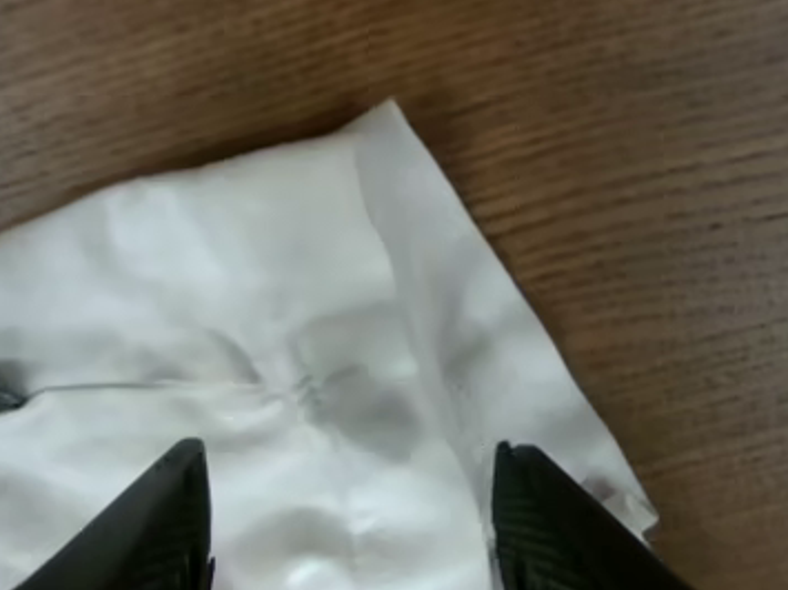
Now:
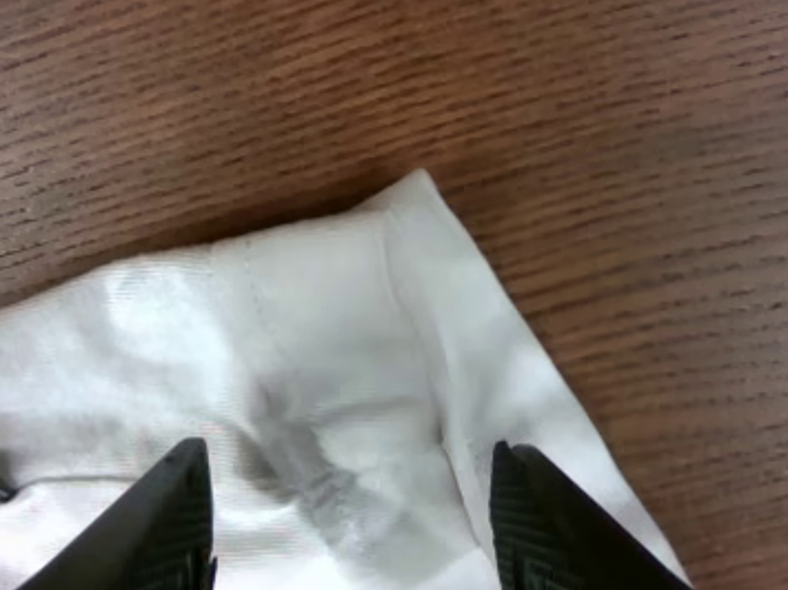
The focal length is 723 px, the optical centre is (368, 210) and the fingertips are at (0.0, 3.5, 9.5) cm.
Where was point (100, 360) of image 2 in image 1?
[100, 279]
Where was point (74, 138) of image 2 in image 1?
[73, 76]
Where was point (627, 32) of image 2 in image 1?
out of view
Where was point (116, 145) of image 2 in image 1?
[112, 82]
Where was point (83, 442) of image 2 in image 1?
[86, 354]
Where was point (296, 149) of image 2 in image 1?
[276, 85]
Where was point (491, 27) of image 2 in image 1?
out of view
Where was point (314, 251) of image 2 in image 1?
[294, 177]
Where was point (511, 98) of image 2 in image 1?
[473, 38]
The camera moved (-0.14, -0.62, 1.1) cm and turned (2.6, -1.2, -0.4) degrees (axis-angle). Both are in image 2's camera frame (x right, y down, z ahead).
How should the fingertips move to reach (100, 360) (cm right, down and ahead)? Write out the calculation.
Match in image 1: (100, 279)
Lens distortion: small
Without the rotation = (100, 279) rotated by (-2.6, 1.2, 0.4) degrees = (115, 310)
Shift in y = 310 − 360 = -50 px
Pixels from centre = 310 − 210 = 100 px
Depth = (focal length × move down − pixels from centre × move ahead) / shift = (723 × (-0.62) − 100 × 1.1) / (-50) = (-448.26 − 110) / (-50) = -558.26 / (-50) = 11.2 cm
Right of the camera = (x − centre x) × depth / focal length = (100 − 368) × 11.2 / 723 = -4.2 cm
Down from the camera = (y − centre y) × depth / focal length = (360 − 210) × 11.2 / 723 = 2.3 cm
Offset = (right, down, depth) − fingertips = (-4.2, 2.3, 11.2) − (0.0, 3.5, 9.5) = (-4.2, -1.2, 1.7) cm
Would closing now pinch that exact spot? no
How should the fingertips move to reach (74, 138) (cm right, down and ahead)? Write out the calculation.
Match in image 1: (73, 76)
Lens distortion: small
Without the rotation = (73, 76) rotated by (-2.6, 1.2, 0.4) degrees = (93, 109)
Shift in y = 109 − 138 = -29 px
Pixels from centre = 109 − 210 = -101 px
Depth = (focal length × move down − pixels from centre × move ahead) / shift = (723 × (-0.62) − (-101) × 1.1) / (-29) = (-448.26 − (-111.1)) / (-29) = -337.16 / (-29) = 11.6 cm
Right of the camera = (x − centre x) × depth / focal length = (74 − 368) × 11.6 / 723 = -4.7 cm
Down from the camera = (y − centre y) × depth / focal length = (138 − 210) × 11.6 / 723 = -1.2 cm
Offset = (right, down, depth) − fingertips = (-4.7, -1.2, 11.6) − (0.0, 3.5, 9.5) = (-4.7, -4.7, 2.1) cm
Would closing now pinch that exact spot? no
